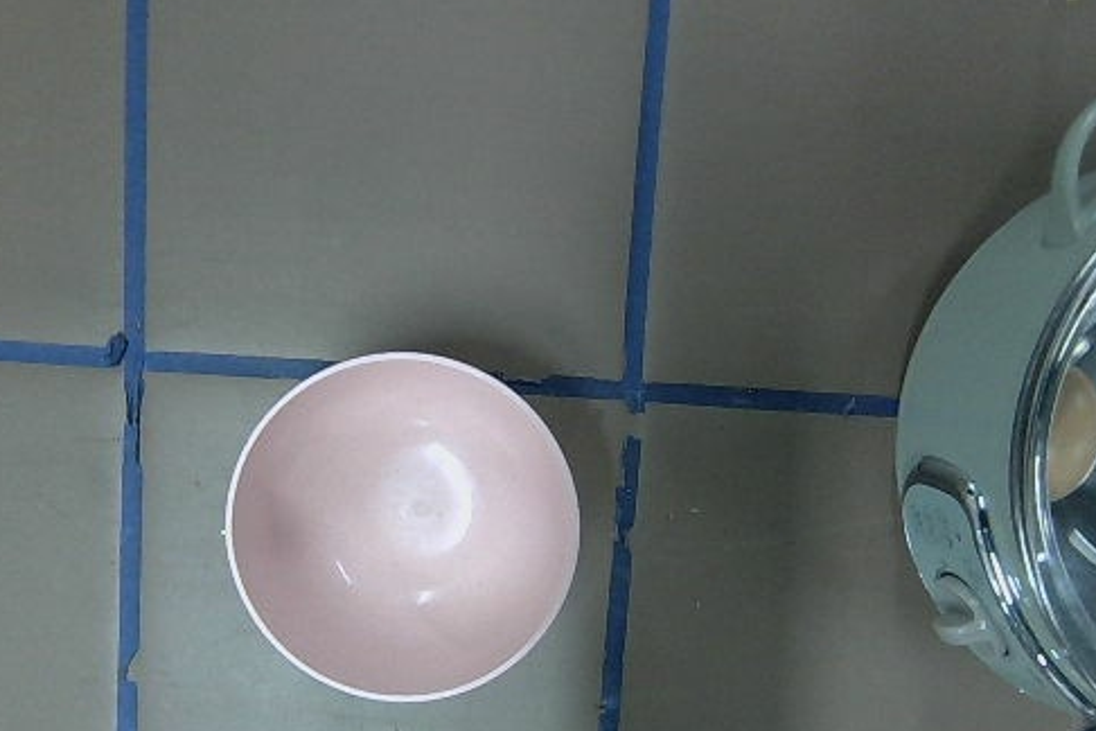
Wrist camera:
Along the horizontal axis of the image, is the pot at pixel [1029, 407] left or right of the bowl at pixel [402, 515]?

Right.

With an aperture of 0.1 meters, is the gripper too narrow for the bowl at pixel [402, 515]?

Yes.

